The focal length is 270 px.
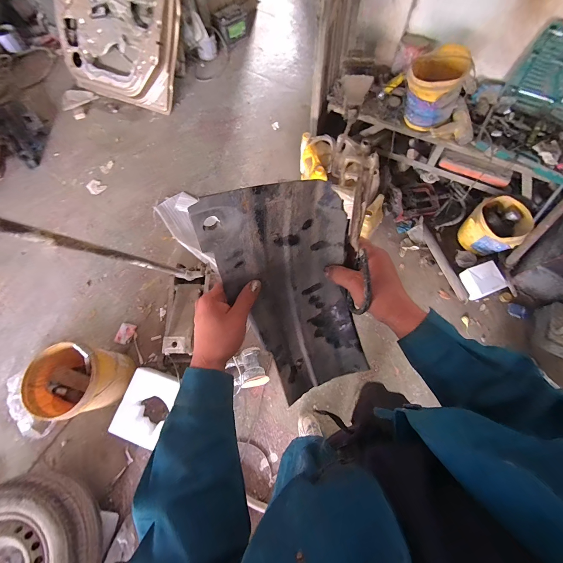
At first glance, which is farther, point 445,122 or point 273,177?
point 273,177

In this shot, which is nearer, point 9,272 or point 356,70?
point 356,70

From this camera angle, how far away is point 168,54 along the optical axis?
192.3 cm

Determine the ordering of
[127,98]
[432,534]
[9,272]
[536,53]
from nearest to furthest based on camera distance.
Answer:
[432,534]
[536,53]
[9,272]
[127,98]

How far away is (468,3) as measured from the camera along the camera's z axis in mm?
1278

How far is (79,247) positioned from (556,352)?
205.3 cm

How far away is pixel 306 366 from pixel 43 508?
1425 millimetres

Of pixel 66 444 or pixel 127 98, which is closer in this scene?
pixel 66 444

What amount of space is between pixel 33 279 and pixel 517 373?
2281mm

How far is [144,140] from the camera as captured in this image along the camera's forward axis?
6.679 ft

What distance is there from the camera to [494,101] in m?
1.39

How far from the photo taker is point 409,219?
5.457 feet

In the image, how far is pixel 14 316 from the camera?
1621mm

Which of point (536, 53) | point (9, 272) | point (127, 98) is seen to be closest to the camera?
point (536, 53)

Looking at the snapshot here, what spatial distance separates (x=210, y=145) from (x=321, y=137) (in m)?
0.86

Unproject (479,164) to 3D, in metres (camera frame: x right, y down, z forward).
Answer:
(1.028, -0.604, 1.409)

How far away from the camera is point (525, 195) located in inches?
57.19

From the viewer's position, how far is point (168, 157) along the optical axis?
77.78 inches

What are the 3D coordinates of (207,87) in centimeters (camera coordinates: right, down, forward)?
(-59.4, -156.4, 218.9)

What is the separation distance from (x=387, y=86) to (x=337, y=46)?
536 mm

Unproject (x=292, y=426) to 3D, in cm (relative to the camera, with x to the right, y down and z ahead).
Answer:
(5.6, 72.0, 135.2)

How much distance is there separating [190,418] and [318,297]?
0.27 m

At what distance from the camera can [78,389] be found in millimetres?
1304
